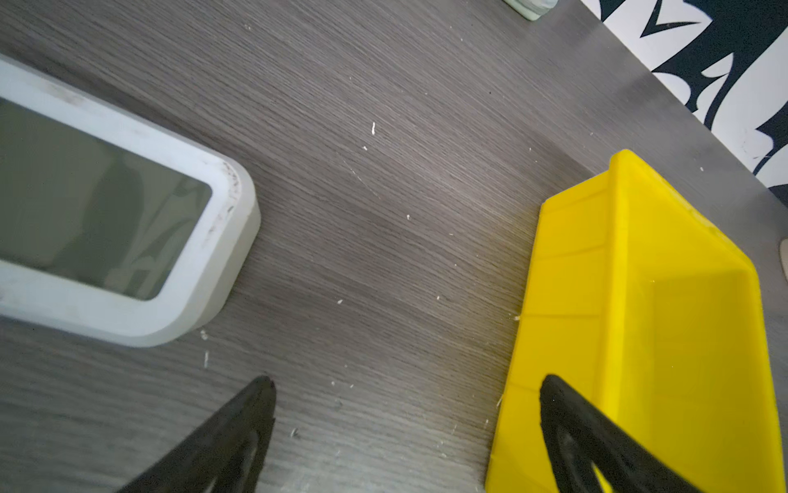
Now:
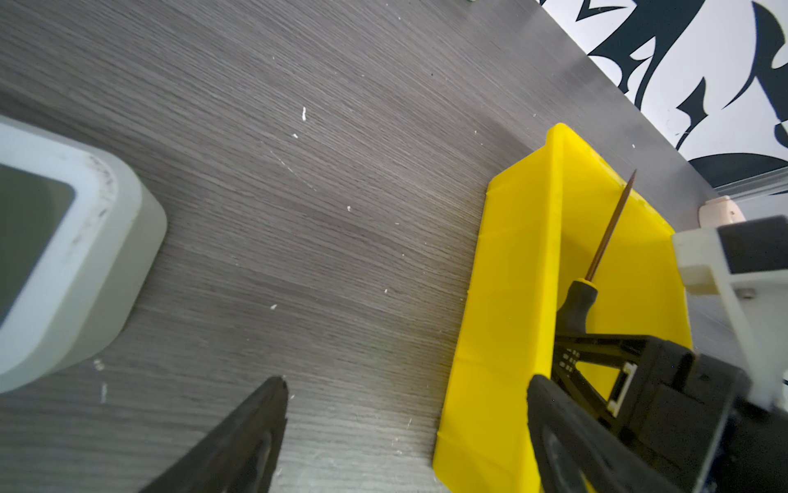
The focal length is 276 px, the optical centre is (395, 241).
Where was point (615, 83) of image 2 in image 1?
[681, 101]
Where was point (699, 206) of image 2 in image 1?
[780, 239]
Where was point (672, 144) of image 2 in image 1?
[749, 169]
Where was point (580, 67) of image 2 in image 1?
[642, 84]
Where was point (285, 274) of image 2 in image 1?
[350, 273]
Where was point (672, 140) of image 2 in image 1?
[748, 164]
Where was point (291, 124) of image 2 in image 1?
[362, 137]
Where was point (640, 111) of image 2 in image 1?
[711, 132]
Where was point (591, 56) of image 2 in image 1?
[655, 72]
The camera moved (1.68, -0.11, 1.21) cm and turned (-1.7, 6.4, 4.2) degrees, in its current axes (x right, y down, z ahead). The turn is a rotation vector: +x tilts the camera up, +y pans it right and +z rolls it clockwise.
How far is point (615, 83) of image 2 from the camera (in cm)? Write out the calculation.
Same point in image 1: (681, 101)
Lens distortion: small, but non-square pixels can throw off triangulation
Depth by eye: about 51.0 cm
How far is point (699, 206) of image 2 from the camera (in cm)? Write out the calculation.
Same point in image 1: (780, 239)
Lens distortion: small
Corrected for the turn = (780, 239) rotated by (1.7, -6.4, -4.2) degrees = (701, 208)
Disparity in x = 701 - 699 = 2 px, too small to triangulate
Depth by eye: about 56.8 cm
